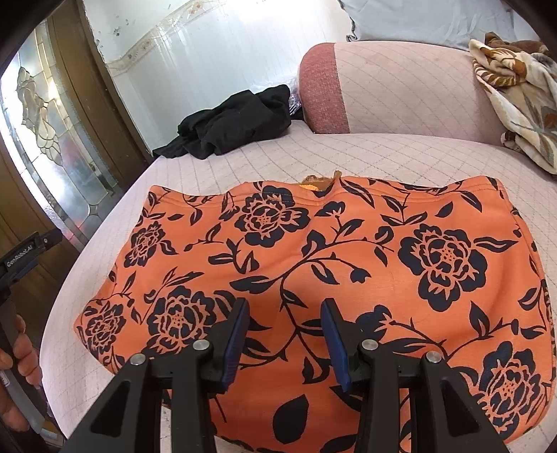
How much distance separates the camera from the spot at (330, 113)? Answer: 16.4 in.
At what distance from the camera does the spot at (448, 244) appear? Answer: 5.3 in.
The spot at (448, 244) to the spot at (336, 307), how far? Answer: 4.5 in.
Can you tell me which is farther away, the spot at (379, 245) or the spot at (428, 312)? Answer: The spot at (379, 245).
Give me the range from the camera to the spot at (293, 189). Answer: 9.3 in.
How far is the spot at (304, 417) from where the picture was taken? Answer: 3.4 in.
